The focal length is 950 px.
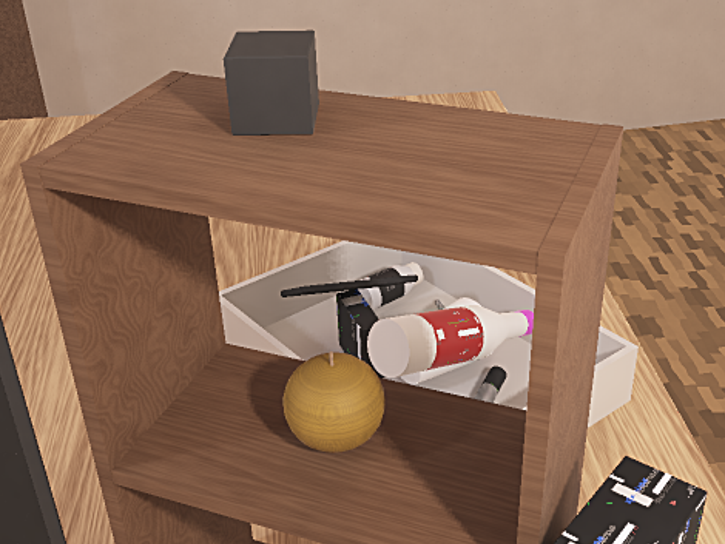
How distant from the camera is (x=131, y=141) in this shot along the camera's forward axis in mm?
565

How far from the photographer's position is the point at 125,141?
1.853 ft

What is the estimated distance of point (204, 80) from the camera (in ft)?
2.12

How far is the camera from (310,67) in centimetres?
55.4

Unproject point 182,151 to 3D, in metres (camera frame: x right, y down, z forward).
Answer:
(-0.102, -0.069, 0.549)

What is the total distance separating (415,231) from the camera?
46.1cm

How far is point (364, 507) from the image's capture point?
2.022 ft

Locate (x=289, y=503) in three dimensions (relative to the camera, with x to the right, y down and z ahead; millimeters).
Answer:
(-48, 151, 623)

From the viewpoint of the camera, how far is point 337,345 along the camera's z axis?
3.853ft

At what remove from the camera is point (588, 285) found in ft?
1.76

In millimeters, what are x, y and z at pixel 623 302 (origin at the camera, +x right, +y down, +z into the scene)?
(780, 92, 2826)

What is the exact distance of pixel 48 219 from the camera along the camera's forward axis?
0.55 m
